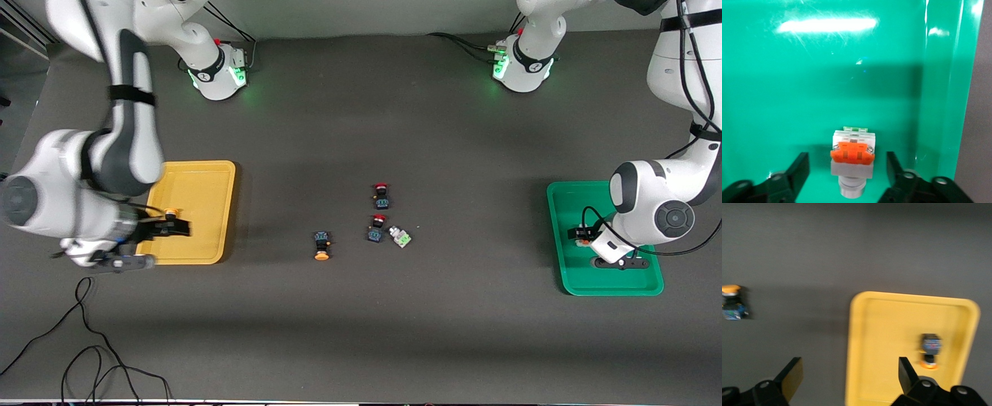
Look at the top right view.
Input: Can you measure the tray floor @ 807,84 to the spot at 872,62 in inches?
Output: 2.5
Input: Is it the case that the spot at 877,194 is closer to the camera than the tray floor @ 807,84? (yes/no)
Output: No.
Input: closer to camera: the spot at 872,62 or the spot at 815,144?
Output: spot at 872,62
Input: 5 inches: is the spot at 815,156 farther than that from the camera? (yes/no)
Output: Yes.
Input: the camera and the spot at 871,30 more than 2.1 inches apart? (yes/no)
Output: Yes.
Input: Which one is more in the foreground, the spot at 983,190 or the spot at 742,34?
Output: spot at 742,34
